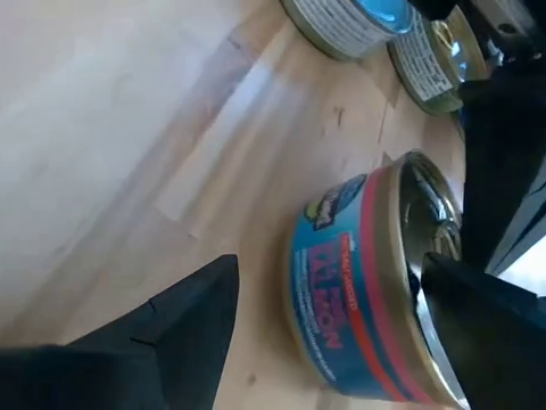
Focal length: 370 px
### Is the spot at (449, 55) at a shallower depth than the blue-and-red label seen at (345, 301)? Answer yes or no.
no

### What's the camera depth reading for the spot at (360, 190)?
0.122 m

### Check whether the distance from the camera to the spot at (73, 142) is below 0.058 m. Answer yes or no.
no

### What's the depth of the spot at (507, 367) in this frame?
0.066 m

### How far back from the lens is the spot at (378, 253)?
0.104 m

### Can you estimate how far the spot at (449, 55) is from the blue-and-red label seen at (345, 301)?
0.203 m

